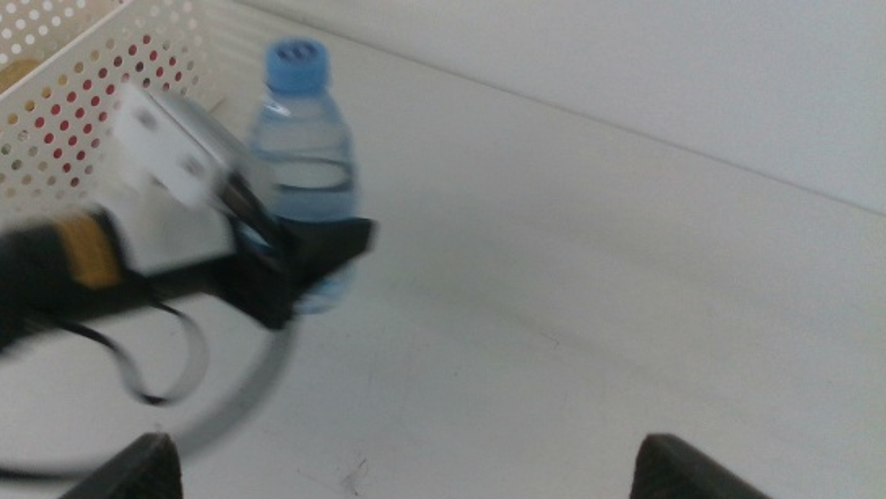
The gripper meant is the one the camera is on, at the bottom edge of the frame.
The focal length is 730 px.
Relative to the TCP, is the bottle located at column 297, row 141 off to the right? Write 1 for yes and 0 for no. 0
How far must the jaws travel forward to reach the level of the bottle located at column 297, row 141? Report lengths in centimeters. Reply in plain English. The axial distance from the jaws to the bottle located at column 297, row 141 is 27.0 cm.
